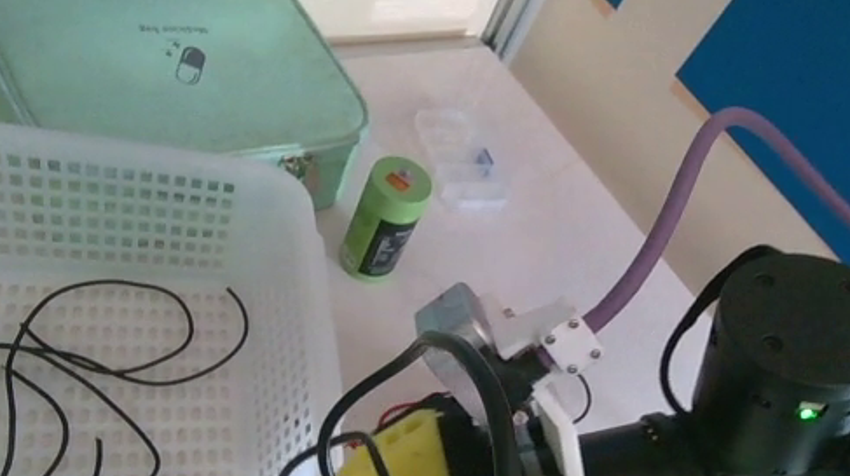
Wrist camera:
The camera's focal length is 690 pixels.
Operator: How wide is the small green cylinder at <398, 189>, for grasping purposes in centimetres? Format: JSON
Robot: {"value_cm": 4.5}
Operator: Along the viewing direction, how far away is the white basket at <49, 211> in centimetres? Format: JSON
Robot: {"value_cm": 44.8}
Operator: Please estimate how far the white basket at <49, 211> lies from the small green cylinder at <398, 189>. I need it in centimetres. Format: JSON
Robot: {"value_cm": 23.4}
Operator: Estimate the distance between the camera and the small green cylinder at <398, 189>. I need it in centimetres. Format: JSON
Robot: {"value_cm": 52.3}
